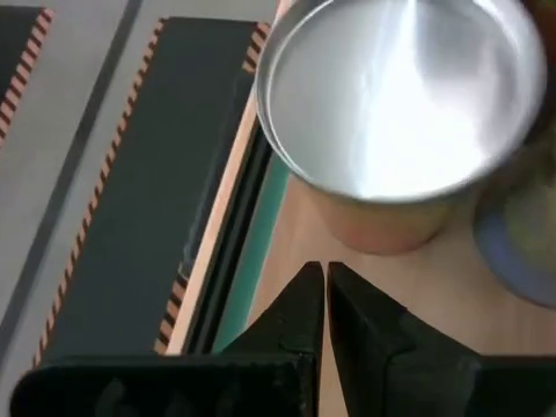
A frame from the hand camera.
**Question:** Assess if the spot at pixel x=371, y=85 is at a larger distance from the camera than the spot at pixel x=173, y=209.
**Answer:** no

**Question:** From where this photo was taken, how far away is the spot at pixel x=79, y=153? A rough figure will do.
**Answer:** ~1.5m

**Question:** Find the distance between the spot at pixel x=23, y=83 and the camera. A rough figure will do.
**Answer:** ~1.7m

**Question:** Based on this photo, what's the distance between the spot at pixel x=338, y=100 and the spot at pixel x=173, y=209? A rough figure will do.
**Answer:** ~1.3m

